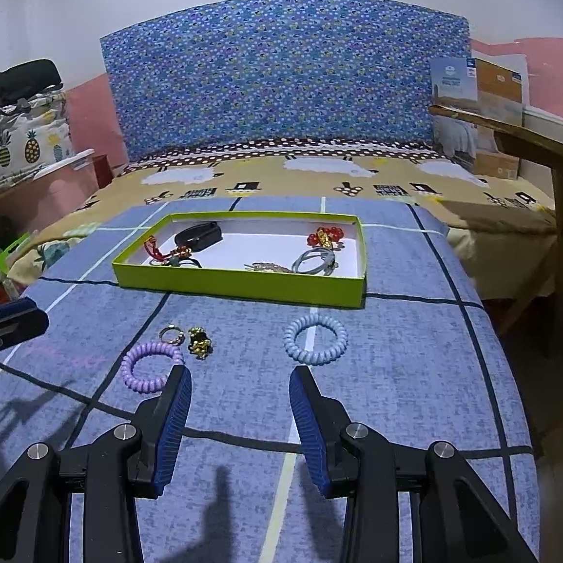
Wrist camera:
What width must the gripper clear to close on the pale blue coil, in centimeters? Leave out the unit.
5.2

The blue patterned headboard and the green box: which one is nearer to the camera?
green box

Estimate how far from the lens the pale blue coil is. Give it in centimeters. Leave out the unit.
25.8

